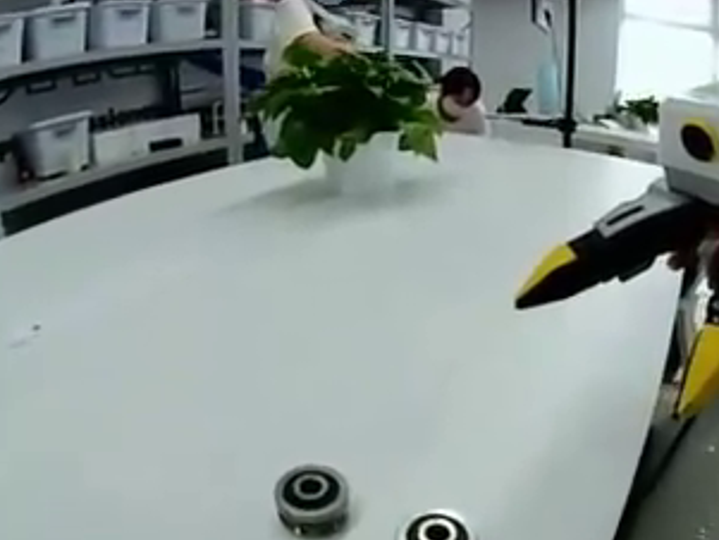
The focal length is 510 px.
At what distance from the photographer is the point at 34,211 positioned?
2.109 meters

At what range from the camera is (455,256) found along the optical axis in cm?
64.1

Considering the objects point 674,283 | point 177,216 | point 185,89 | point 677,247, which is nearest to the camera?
point 677,247

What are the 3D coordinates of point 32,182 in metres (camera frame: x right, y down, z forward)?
(-1.479, -0.450, 1.932)

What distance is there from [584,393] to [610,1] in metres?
5.572

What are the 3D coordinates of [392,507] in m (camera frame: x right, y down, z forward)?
(0.017, 0.134, 0.264)

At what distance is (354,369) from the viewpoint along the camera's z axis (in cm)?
40.5

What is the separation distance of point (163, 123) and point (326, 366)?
2.400 metres

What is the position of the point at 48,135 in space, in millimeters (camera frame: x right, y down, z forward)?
(-1379, -647, 1900)

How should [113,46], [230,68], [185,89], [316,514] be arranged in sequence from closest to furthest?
[316,514], [113,46], [230,68], [185,89]

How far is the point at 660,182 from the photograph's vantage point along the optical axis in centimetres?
29.2

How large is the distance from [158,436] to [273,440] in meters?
0.087

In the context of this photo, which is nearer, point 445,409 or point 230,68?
point 445,409

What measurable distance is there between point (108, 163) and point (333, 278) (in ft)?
6.746

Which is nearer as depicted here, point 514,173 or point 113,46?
point 514,173

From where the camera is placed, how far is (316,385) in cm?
38.5

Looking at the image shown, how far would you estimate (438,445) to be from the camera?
314 millimetres

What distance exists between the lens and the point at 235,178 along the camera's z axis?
123.0 cm

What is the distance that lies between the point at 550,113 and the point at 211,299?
6.326ft

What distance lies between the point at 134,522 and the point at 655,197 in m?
0.381

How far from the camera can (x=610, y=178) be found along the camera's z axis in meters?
1.231

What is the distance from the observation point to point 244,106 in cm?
267.6

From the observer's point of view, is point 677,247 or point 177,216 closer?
point 677,247
